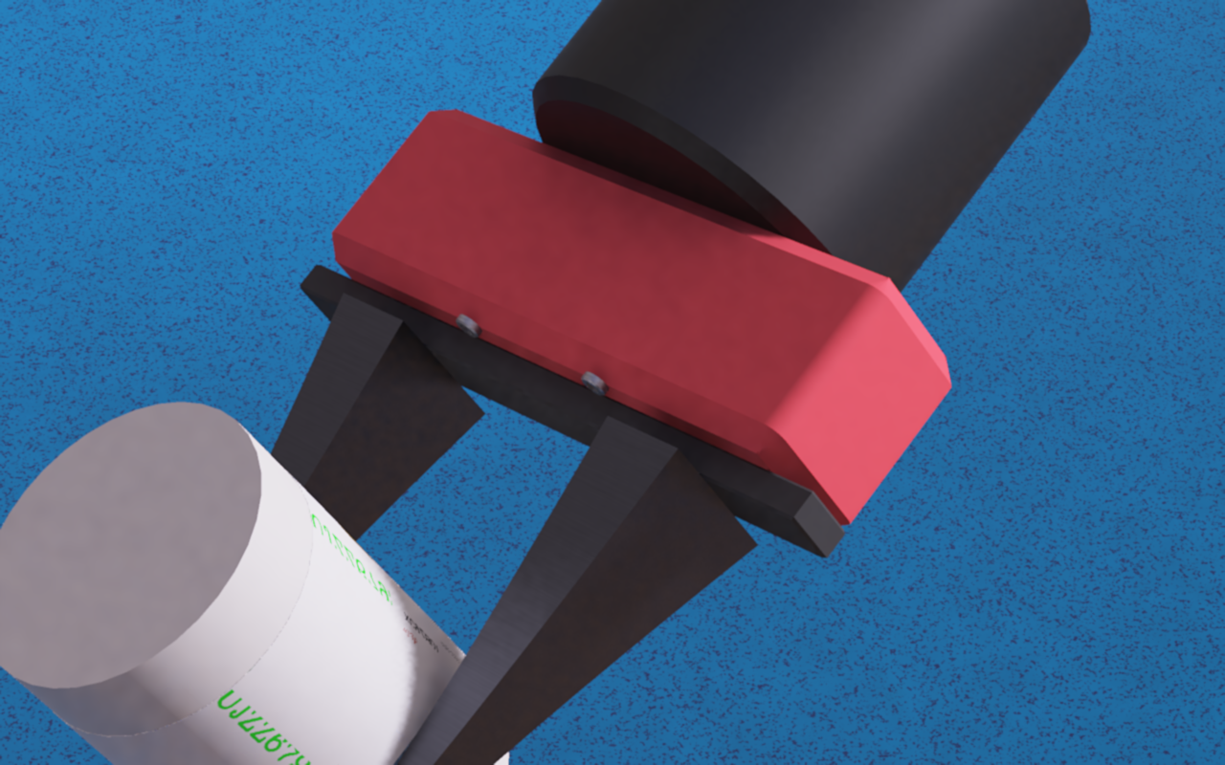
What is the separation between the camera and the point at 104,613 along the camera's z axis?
559 mm

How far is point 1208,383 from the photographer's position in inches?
107.53

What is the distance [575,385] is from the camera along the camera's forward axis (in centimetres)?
61.2

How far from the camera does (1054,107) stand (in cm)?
304.0

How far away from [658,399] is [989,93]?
0.082 metres

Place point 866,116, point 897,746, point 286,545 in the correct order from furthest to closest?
point 897,746 → point 866,116 → point 286,545

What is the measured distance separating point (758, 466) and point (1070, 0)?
0.351 ft

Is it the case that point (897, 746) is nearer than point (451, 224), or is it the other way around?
point (451, 224)

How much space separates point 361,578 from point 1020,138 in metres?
2.461

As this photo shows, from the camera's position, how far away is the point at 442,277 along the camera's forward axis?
63.2 centimetres

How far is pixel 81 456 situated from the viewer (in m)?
0.584

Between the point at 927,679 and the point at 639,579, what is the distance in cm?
187.2

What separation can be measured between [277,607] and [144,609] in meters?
0.021

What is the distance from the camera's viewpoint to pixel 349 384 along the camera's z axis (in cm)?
63.1

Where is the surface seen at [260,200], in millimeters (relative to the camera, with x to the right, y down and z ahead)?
(-283, -146, 2867)

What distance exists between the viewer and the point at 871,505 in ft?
8.498

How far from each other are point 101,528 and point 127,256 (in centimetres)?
224.7

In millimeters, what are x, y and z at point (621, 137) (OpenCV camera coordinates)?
(2, -42, 613)

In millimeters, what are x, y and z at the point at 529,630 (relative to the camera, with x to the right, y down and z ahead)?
(-13, 40, 581)

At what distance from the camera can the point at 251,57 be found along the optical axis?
304.0 cm

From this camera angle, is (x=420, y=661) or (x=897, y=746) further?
(x=897, y=746)

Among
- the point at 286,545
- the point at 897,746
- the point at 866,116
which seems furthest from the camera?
the point at 897,746
